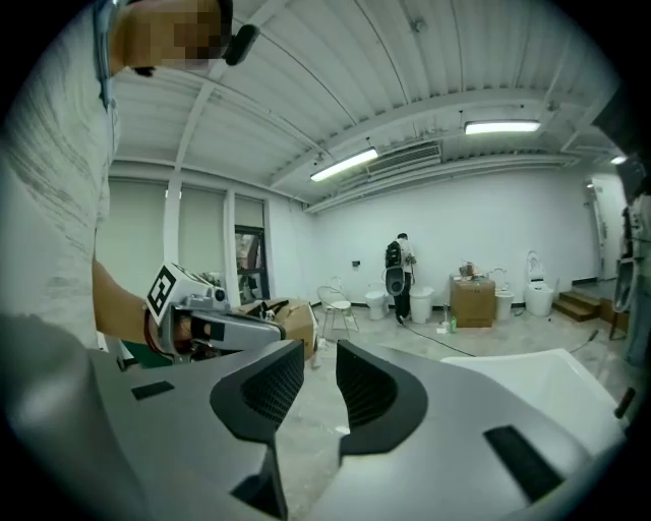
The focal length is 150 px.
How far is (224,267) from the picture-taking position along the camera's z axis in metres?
2.68

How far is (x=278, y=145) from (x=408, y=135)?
7.308ft

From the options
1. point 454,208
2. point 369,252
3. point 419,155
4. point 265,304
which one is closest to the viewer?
point 265,304

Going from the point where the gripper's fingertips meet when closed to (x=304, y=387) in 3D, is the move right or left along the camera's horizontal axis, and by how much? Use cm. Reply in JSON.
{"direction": "left", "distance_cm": 19.7}

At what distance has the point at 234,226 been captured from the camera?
2936 mm

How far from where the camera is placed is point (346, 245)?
4.05 metres

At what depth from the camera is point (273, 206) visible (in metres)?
3.52

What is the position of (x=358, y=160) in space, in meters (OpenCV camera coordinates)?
(0.570, -1.702, 2.314)

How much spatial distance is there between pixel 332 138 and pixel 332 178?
1299mm

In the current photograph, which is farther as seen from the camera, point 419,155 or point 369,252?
point 369,252

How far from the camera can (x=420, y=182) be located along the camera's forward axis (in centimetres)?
280.3

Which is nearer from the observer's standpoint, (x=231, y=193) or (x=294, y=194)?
(x=231, y=193)

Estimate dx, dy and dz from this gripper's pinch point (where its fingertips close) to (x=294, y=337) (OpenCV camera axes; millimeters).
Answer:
(-338, 819, 1480)

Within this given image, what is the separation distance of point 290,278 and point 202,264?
199.2 centimetres

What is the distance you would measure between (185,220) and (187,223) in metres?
0.07

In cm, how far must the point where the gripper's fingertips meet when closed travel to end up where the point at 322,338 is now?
251.4

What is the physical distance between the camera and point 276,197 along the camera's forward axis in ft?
11.84

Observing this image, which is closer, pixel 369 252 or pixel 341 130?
pixel 341 130

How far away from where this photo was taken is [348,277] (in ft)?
13.20

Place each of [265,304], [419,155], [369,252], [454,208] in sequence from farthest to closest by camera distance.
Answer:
[369,252], [454,208], [419,155], [265,304]

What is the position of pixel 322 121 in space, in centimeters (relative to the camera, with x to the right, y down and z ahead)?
(-3.3, -202.9, 178.9)

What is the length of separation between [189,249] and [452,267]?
4987mm

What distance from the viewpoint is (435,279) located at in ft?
9.07

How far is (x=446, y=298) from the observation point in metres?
2.64

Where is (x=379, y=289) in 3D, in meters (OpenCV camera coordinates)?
(1.274, 0.697, 3.407)

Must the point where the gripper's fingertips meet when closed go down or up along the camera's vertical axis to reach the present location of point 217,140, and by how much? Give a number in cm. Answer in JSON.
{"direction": "up", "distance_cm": 193.3}

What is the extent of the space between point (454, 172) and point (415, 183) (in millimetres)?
872
